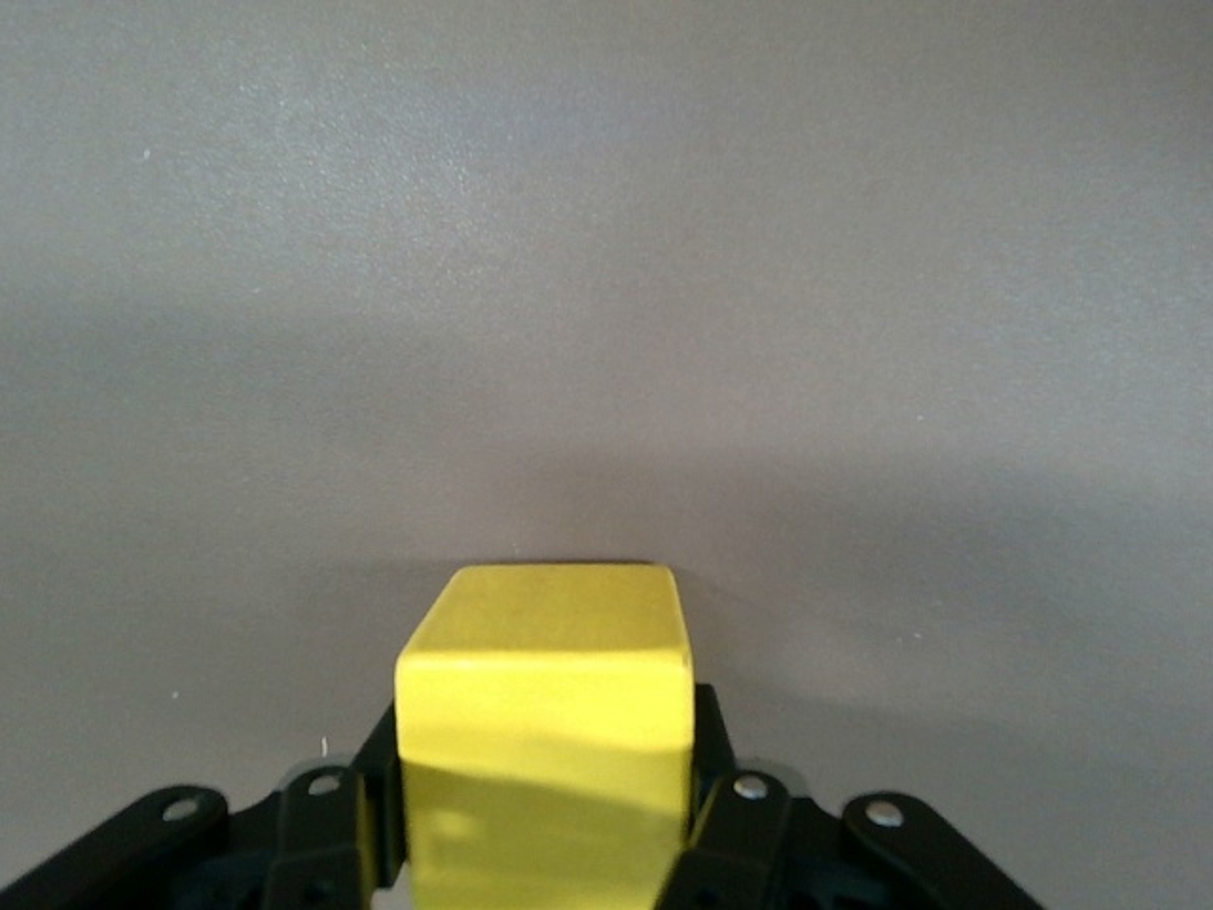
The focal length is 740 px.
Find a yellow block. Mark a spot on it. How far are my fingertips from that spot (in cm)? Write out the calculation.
Where the fingertips would meet: pixel (563, 725), depth ≈ 16.4 cm
Yellow block: pixel (544, 681), depth ≈ 11.9 cm
Ahead = object depth - fingertip depth = 11.9 - 16.4 = -4.5 cm
Right of the fingertips ≈ 0.0 cm
Down from the fingertips ≈ -2.3 cm
Total distance = √(ahead² + right² + down²) = √((-4.5)² + 0.0² + (-2.3)²) = 5.1 cm
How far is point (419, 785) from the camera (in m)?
0.122
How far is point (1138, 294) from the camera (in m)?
0.154
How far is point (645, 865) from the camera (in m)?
0.123
